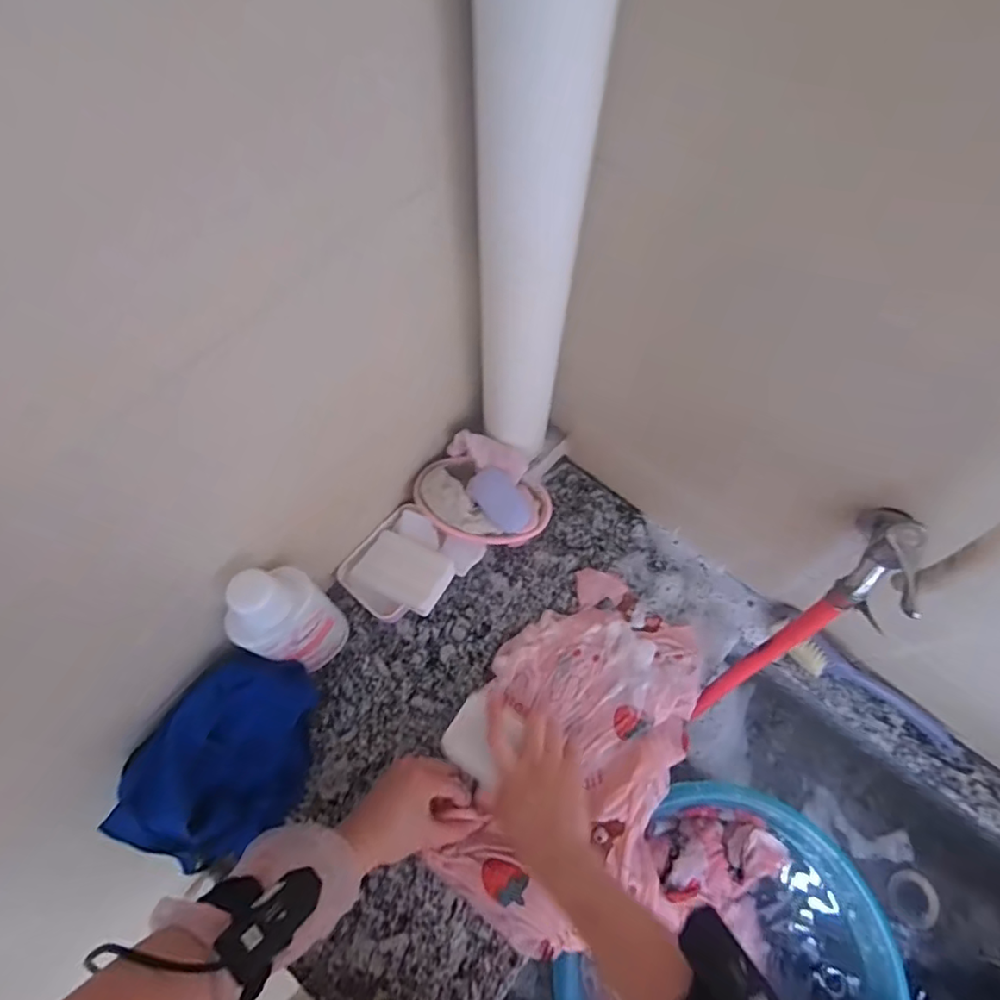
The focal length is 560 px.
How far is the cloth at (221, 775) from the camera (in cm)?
53.1
